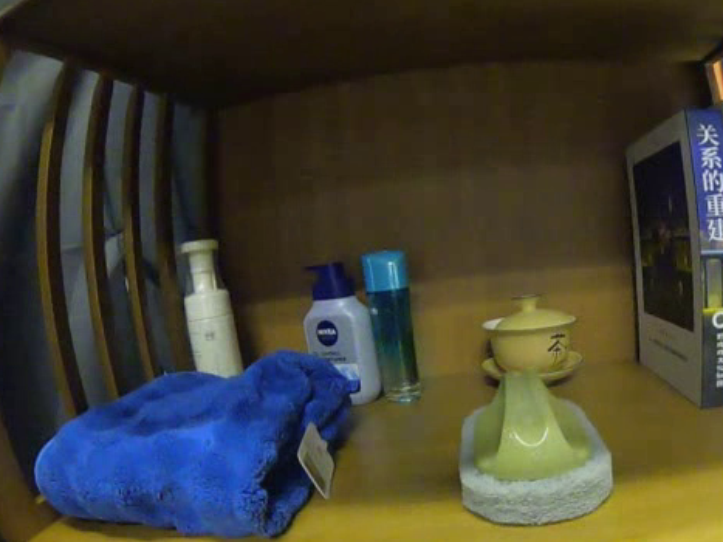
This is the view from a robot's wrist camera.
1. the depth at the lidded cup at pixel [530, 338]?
~0.371 m
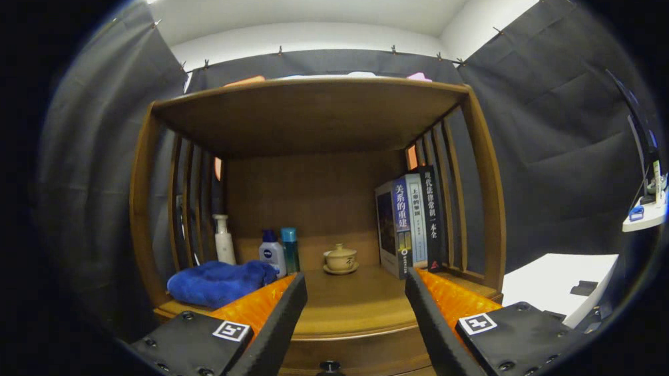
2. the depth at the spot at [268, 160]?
~0.578 m
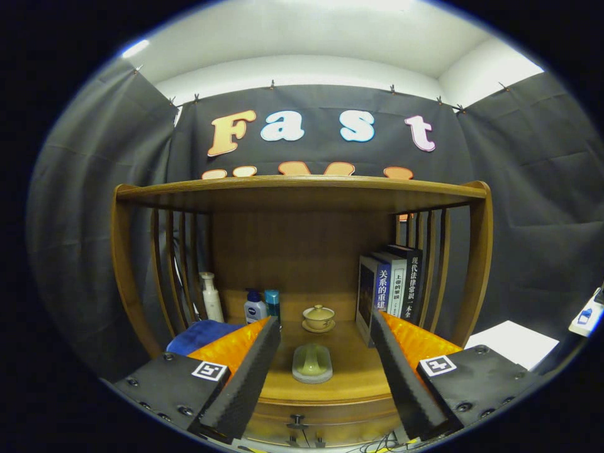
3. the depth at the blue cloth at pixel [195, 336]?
~0.323 m
